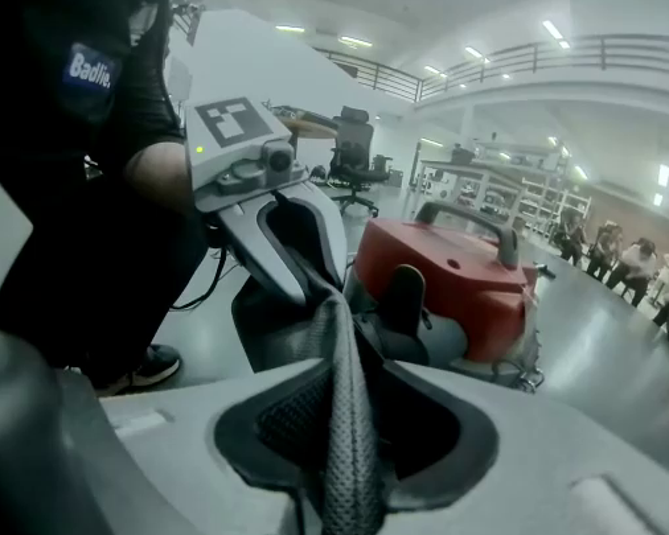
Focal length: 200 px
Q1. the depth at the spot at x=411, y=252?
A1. Around 14.6 centimetres.

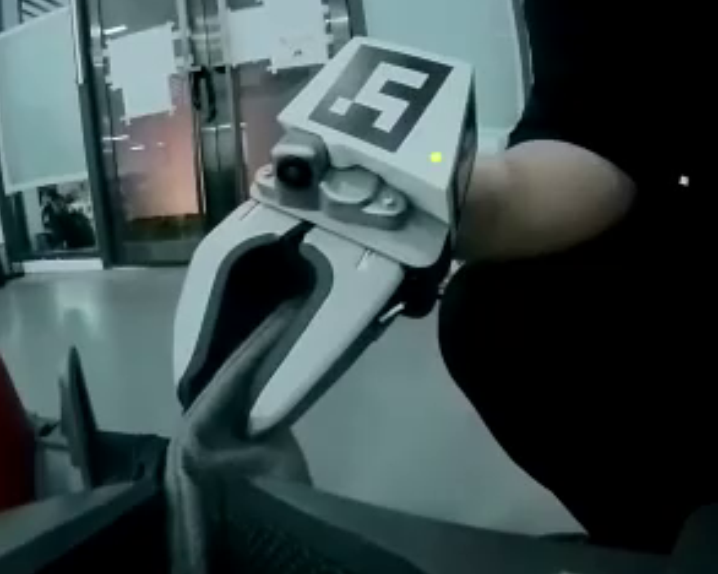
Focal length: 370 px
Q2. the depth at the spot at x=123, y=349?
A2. Around 90.4 centimetres.

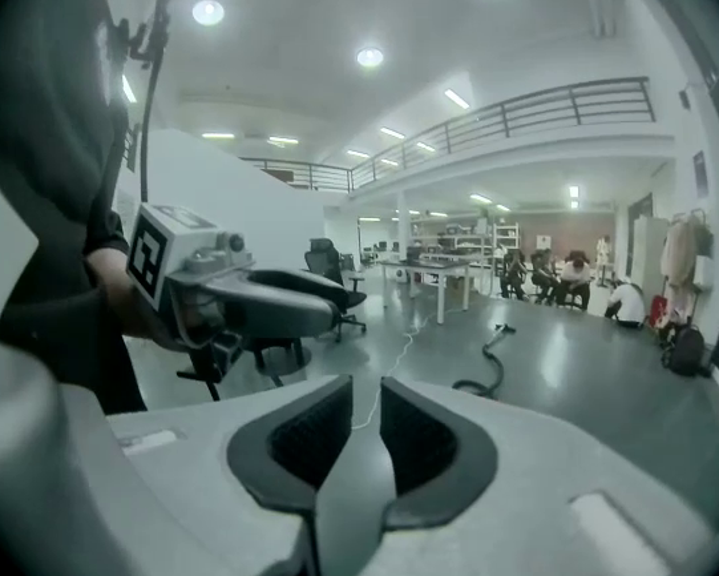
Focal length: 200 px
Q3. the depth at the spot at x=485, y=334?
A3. Around 175.8 centimetres.

